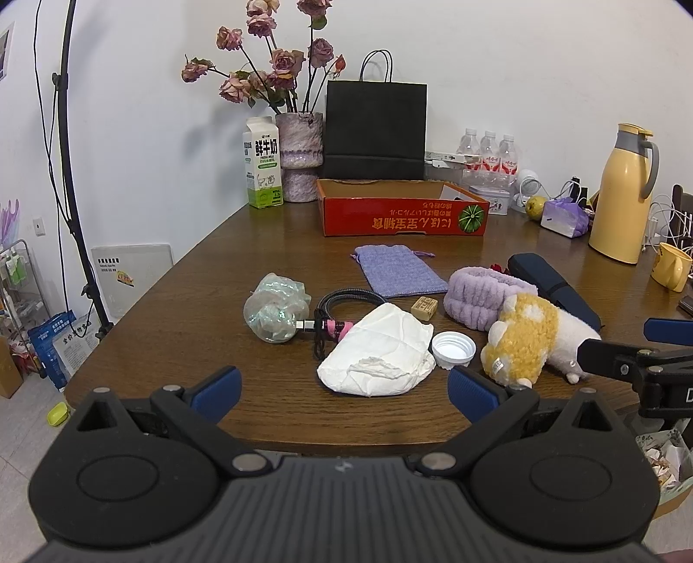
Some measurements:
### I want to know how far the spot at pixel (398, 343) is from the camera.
Approximately 27.2 centimetres.

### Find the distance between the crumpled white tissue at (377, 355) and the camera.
The depth is 25.7 centimetres.

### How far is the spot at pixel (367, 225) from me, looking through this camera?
Maybe 56.9 centimetres.

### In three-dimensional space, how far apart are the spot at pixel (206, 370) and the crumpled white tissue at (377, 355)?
Approximately 15.2 centimetres.

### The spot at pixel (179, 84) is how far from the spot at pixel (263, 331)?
93.0 centimetres or so.

